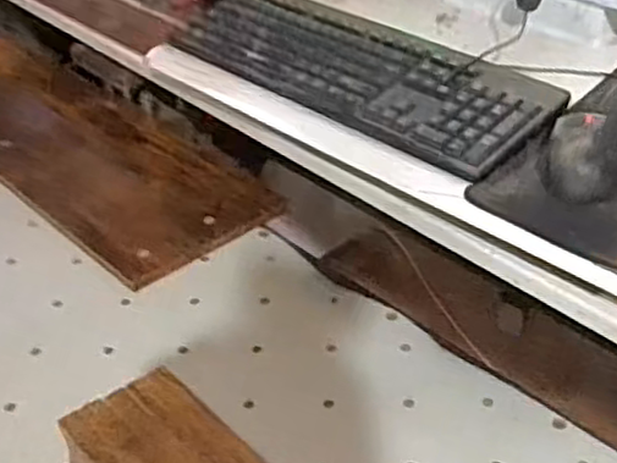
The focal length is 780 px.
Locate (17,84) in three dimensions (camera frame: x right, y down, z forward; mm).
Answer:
(-422, -207, 1231)

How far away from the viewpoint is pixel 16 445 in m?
0.662

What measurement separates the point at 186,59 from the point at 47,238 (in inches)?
10.02

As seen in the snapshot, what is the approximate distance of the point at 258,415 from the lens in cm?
67.2

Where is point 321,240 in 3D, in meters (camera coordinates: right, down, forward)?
(0.042, 0.031, 2.178)

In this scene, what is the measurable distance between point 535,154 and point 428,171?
9.2 cm

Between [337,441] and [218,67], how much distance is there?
41.2cm

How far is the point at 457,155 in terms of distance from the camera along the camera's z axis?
665 millimetres

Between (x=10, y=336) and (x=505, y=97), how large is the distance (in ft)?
1.695

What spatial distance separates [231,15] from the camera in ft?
3.019

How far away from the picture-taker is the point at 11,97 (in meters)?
1.191

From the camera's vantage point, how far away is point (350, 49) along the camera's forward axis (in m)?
0.814

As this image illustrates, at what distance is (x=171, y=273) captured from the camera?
841 millimetres

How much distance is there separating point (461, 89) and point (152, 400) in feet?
1.467

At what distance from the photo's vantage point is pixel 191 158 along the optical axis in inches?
39.57

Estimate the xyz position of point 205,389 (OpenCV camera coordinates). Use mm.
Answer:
(-91, 144, 703)

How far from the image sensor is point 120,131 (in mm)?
1077
